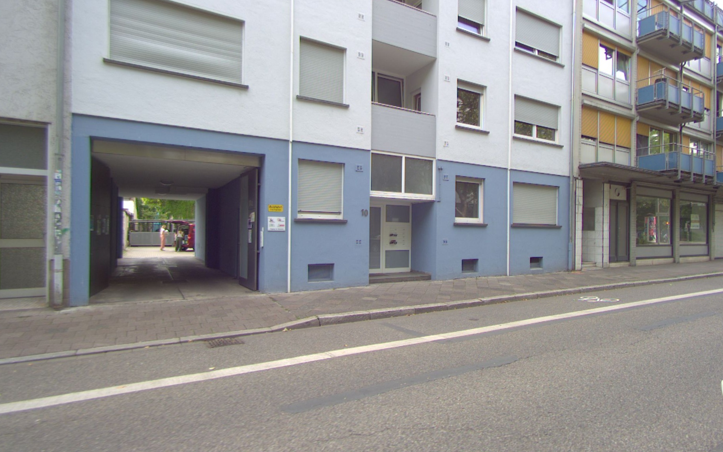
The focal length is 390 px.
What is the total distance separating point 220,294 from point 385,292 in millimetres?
3511

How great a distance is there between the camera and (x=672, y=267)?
14926mm

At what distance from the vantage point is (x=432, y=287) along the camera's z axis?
31.0 feet

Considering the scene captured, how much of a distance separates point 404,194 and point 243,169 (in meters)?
4.28

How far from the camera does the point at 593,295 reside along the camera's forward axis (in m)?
9.26

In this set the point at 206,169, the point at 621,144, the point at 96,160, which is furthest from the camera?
the point at 621,144

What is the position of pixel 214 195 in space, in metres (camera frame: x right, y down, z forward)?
(-5.45, -1.09, 14.48)

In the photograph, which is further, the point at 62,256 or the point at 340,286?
the point at 340,286

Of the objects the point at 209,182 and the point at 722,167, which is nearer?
the point at 209,182

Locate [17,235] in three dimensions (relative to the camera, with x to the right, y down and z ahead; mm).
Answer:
(-6677, 181, 7589)

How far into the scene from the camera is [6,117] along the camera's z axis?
658cm

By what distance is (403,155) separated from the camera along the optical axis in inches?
423

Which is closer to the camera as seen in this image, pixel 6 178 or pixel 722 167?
pixel 6 178

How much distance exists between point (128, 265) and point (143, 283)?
4.97 m

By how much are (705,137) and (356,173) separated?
2100 cm

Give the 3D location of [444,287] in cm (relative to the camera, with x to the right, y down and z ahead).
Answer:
(205, 145, 957)

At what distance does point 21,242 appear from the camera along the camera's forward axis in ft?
25.0

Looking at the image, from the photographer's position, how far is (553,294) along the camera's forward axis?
9.59 meters

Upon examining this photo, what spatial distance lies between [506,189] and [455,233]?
8.45 feet

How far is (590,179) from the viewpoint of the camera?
51.2 feet

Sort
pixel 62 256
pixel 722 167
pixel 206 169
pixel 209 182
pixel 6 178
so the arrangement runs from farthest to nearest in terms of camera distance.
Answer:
1. pixel 722 167
2. pixel 209 182
3. pixel 206 169
4. pixel 6 178
5. pixel 62 256

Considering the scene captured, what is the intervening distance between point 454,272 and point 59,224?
370 inches

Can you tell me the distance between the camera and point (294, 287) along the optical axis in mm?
9037
